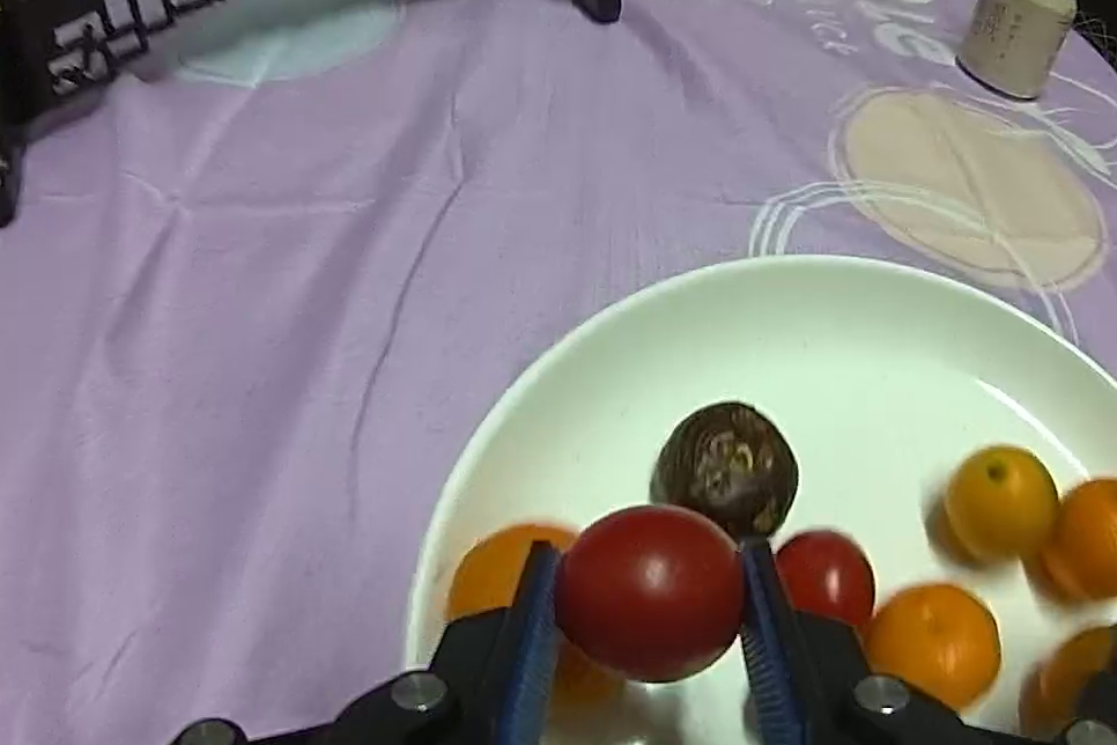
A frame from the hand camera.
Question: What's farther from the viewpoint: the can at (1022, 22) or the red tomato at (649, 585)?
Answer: The can

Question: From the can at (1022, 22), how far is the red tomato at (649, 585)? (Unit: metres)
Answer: Approx. 0.430 metres

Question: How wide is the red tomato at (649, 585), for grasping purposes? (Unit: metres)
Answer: Approx. 0.029 metres

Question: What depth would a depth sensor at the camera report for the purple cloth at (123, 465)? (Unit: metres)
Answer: Approx. 0.185 metres

